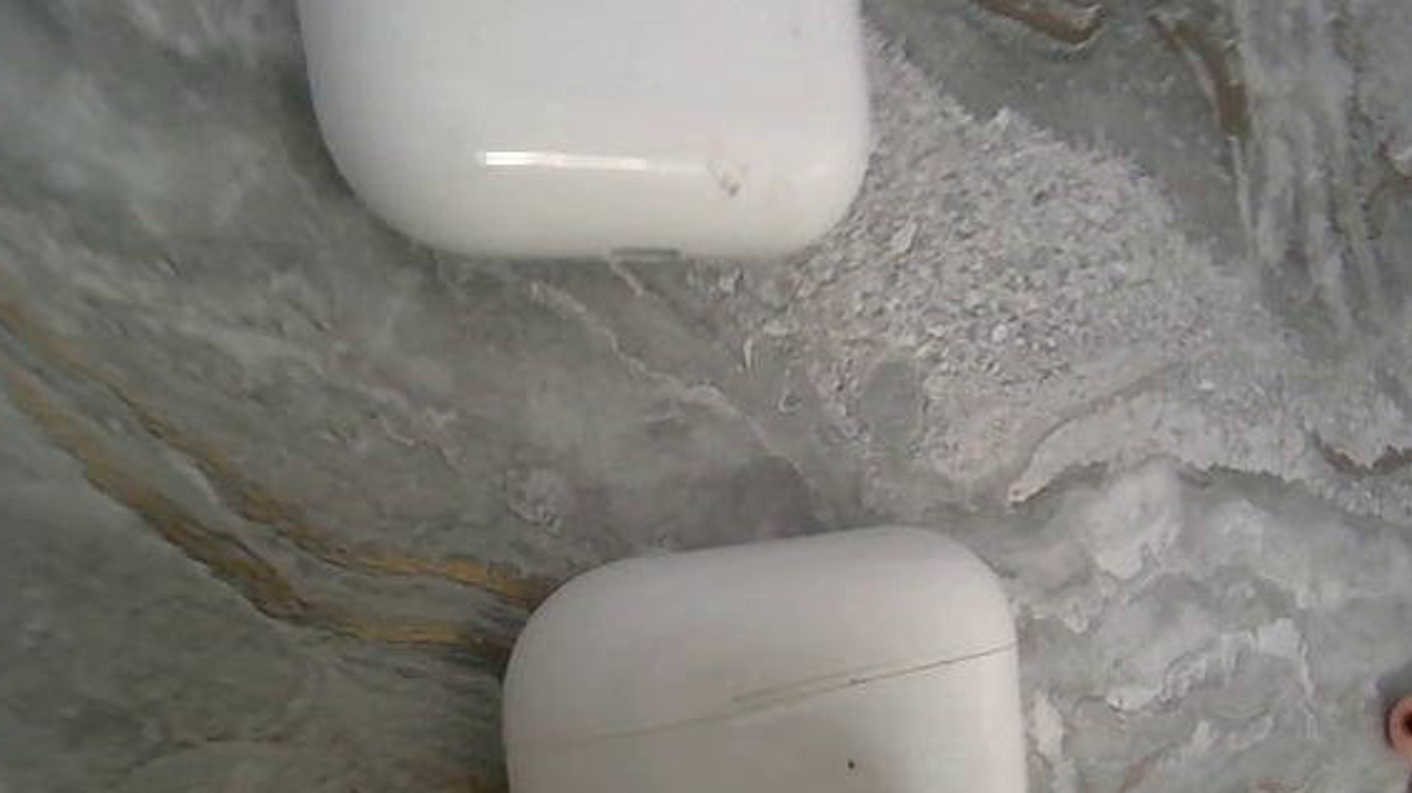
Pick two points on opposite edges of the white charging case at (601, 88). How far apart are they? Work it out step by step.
Actual size: about 5.6 cm
Edges: (313, 88), (866, 88)
Size in the image = 866 - 313 = 553 px
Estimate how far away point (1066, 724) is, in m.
0.142
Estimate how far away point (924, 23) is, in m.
0.138
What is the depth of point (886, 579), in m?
0.103
